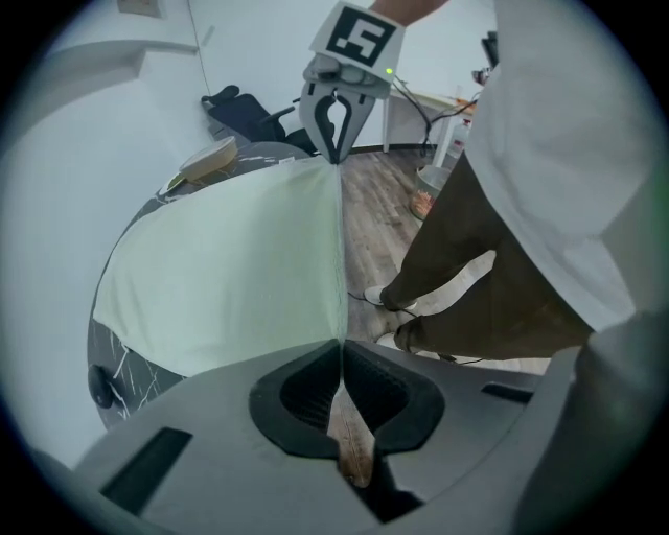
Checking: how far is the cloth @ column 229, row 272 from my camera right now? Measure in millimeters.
approximately 153 millimeters

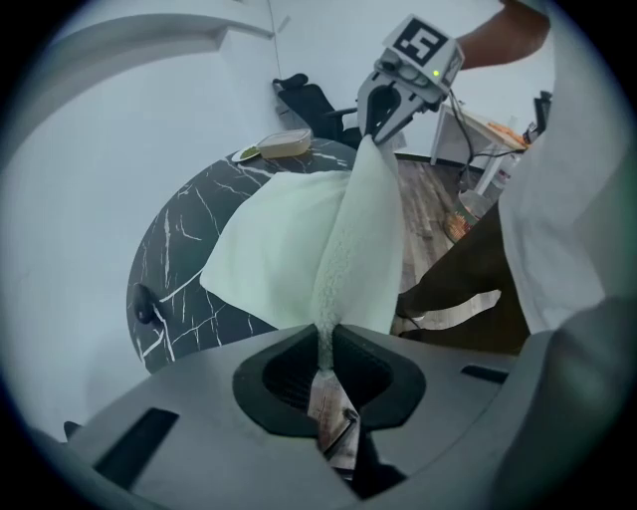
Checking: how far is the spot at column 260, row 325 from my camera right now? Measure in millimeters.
approximately 172 millimeters

